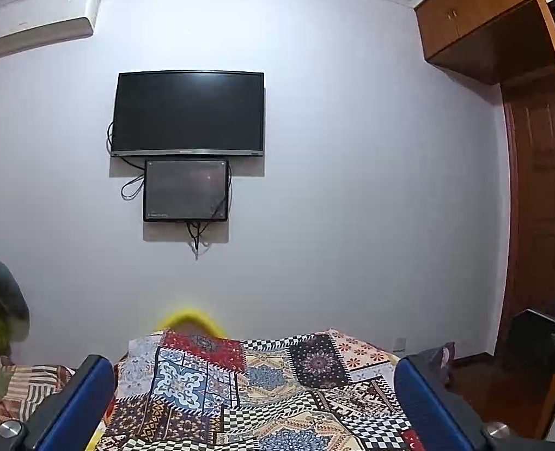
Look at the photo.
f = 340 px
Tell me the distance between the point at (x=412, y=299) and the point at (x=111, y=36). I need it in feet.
About 7.5 ft.
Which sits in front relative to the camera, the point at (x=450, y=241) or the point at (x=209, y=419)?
The point at (x=209, y=419).
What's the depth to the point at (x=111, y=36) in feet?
About 4.8 ft.
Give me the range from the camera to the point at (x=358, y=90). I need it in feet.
About 5.7 ft.
